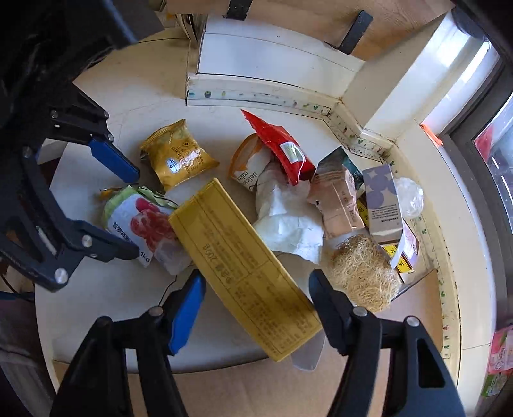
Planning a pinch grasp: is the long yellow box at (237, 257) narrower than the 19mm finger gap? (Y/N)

N

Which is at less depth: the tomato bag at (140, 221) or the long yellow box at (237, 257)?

the long yellow box

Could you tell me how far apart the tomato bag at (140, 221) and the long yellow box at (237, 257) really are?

8.1cm

